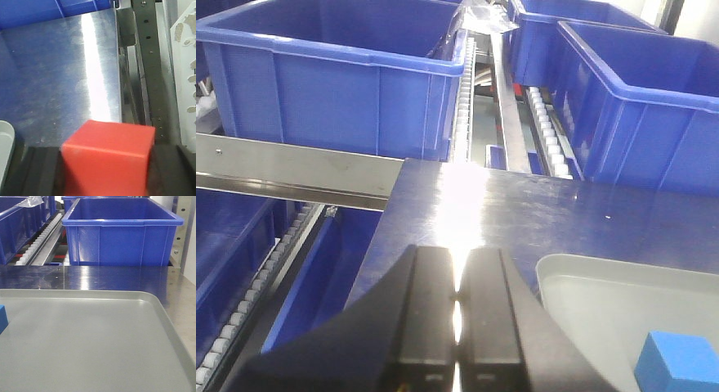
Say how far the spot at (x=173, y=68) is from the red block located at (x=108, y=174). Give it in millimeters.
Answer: 797
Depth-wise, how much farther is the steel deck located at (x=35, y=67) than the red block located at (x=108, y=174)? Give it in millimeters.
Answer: 349
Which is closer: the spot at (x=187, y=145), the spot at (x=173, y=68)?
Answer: spot at (x=173, y=68)
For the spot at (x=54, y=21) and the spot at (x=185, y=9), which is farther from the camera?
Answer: spot at (x=185, y=9)
